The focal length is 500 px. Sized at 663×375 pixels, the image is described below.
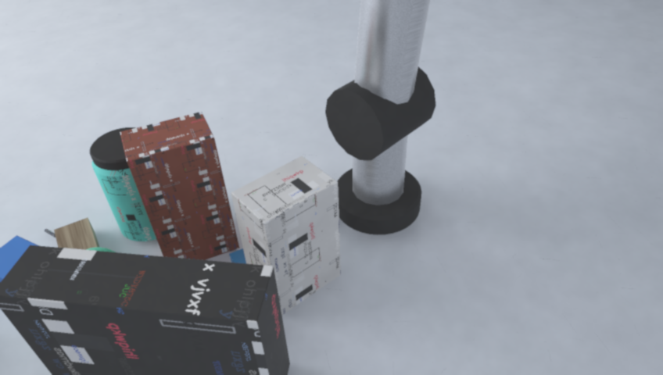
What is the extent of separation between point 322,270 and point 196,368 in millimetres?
190

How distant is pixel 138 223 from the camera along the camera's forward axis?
65.1 centimetres

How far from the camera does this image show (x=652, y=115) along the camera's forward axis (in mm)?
867

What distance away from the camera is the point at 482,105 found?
2.979 ft

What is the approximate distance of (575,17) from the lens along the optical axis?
118.3cm

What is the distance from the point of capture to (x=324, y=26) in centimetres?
119.2

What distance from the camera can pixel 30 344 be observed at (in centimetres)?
46.7

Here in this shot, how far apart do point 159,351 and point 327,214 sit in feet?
0.694

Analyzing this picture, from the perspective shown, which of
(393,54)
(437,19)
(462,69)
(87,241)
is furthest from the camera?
(437,19)

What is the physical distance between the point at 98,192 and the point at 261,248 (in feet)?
1.218

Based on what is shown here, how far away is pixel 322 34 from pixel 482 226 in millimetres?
667

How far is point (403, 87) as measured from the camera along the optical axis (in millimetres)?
555

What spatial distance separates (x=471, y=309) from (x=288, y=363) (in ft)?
0.715

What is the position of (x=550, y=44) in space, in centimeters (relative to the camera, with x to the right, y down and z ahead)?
(47.1, -30.7, 108.1)

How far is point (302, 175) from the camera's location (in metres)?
0.536

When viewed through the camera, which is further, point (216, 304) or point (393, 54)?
point (393, 54)

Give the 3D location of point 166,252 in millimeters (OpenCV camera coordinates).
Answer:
(-203, 80, 617)

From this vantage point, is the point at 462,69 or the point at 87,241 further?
the point at 462,69

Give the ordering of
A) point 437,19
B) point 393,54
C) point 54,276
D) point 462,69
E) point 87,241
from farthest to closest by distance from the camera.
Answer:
point 437,19 → point 462,69 → point 87,241 → point 393,54 → point 54,276

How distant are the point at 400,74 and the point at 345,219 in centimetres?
22.6

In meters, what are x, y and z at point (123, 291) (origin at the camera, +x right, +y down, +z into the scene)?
(-0.172, 0.086, 0.416)

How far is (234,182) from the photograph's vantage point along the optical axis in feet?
2.524
